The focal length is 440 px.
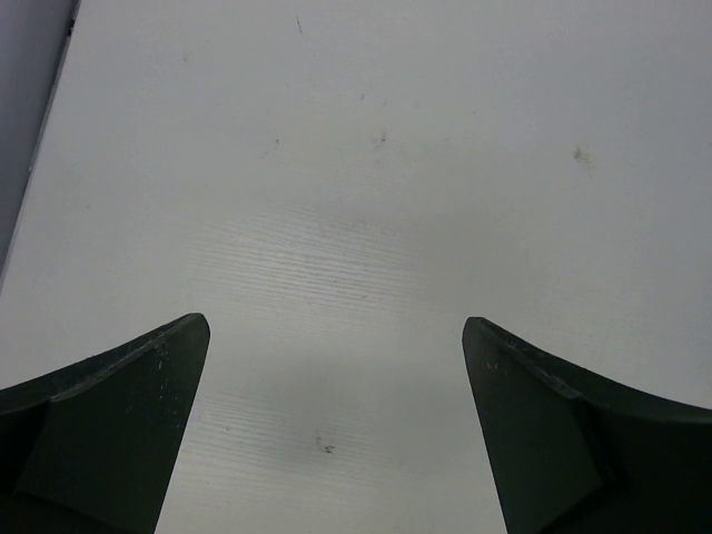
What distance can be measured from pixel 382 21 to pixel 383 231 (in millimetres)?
204

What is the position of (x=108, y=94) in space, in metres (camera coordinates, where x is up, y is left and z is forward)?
(0.157, 0.212, 0.375)

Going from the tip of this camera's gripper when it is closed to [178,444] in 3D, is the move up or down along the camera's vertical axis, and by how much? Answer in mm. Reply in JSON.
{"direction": "down", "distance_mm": 33}

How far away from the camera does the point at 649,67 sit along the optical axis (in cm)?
43.1

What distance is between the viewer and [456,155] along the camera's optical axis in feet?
1.31

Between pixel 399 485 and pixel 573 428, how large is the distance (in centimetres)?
31.9

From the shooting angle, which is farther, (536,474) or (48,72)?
(48,72)

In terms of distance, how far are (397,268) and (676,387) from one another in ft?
0.92

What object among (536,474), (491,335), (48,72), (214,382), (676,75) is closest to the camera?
(536,474)

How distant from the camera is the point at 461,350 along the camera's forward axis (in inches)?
14.87

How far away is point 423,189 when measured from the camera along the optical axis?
0.39 m

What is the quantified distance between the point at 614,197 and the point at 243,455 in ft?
1.34

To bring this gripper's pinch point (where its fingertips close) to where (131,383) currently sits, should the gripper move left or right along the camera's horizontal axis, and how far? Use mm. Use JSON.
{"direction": "left", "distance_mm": 45}

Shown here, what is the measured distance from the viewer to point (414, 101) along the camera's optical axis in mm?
402

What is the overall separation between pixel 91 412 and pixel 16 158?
39.5 cm

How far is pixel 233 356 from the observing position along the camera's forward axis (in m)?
0.36

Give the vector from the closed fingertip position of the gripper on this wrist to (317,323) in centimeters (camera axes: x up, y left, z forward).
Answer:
(-2.5, 2.3, 21.9)

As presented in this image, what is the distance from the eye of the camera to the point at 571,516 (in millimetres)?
79

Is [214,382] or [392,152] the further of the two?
[392,152]

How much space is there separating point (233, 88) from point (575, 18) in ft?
1.13

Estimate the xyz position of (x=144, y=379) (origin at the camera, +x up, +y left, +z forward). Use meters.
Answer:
(-0.025, 0.050, 0.104)

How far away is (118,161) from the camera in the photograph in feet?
1.21

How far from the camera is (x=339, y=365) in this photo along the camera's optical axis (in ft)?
1.20

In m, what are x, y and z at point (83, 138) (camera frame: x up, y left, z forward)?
(0.116, 0.229, 0.368)

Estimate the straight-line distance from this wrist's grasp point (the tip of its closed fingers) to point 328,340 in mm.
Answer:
222

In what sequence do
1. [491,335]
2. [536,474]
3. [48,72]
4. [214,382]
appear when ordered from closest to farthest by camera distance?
[536,474]
[491,335]
[214,382]
[48,72]

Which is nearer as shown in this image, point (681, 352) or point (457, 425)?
point (457, 425)
